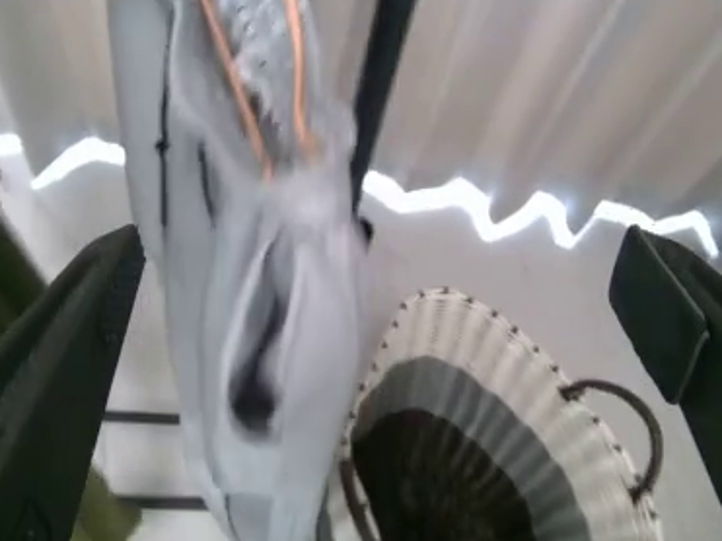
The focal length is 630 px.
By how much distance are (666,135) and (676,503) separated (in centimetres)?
76.5

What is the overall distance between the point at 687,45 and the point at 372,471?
968 millimetres

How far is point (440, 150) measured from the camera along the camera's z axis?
1.418 meters

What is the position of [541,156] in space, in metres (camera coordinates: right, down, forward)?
(0.409, -0.258, 1.433)

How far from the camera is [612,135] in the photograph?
1.376m

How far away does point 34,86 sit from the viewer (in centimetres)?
118.6

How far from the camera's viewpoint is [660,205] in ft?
5.273

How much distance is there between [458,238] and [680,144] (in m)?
0.529

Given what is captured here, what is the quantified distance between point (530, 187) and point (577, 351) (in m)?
0.402

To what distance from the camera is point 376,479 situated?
1.055m

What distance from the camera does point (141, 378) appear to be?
1.135 meters

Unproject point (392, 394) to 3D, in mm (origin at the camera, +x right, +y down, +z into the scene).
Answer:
(49, 197, 1007)

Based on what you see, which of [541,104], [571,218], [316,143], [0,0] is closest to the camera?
[316,143]

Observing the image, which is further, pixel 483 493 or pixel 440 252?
pixel 440 252

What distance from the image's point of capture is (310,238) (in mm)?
289

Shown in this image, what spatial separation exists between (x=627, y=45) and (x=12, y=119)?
120.9cm

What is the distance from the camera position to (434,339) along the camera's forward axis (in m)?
0.917

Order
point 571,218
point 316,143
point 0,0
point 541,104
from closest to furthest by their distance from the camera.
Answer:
point 316,143
point 0,0
point 541,104
point 571,218

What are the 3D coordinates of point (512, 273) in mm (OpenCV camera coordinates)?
(354, 7, 1483)

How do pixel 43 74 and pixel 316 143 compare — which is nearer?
pixel 316 143

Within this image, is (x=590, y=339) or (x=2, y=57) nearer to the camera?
(x=2, y=57)

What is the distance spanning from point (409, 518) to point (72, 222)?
0.878 meters

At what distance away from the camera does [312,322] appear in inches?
11.90
